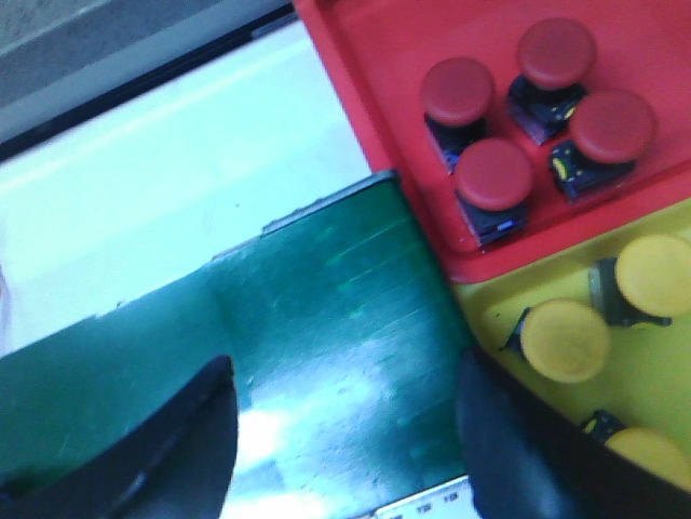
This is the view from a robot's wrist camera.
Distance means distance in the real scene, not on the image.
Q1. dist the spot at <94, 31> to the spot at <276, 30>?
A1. around 5.0 inches

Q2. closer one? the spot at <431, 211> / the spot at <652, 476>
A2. the spot at <652, 476>

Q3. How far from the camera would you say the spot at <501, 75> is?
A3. around 13.8 inches

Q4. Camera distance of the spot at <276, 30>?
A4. around 15.7 inches

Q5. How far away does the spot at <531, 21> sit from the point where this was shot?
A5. around 14.0 inches

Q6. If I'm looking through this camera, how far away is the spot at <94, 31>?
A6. around 13.0 inches

